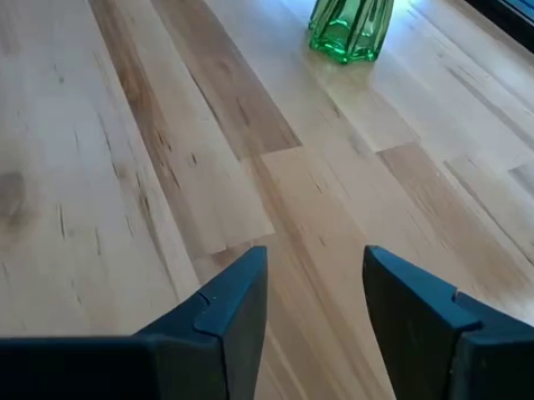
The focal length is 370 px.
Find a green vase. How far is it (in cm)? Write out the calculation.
Position in the image: (350, 18)
Endpoints: (310, 30), (386, 30)
Size in pixels = 386 − 310 = 76 px
Physical size ≈ 6.1 cm
Distance from the camera = focal length × physical size / size in pixels = 370 × 6.1 / 76 = 29.7 cm
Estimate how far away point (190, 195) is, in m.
0.183
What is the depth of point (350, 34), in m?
0.279
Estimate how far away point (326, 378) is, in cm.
14.6
